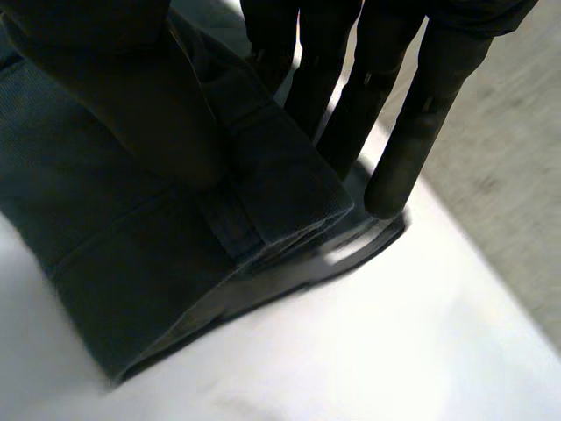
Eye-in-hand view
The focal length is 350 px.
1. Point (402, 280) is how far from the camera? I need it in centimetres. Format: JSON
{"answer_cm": 29.9}
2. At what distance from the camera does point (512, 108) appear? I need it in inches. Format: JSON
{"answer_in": 19.4}
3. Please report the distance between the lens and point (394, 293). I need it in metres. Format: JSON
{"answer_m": 0.276}
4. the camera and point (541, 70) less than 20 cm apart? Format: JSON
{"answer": false}
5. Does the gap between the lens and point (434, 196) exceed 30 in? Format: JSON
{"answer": false}
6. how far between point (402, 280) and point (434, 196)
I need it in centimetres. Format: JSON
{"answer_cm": 32.0}
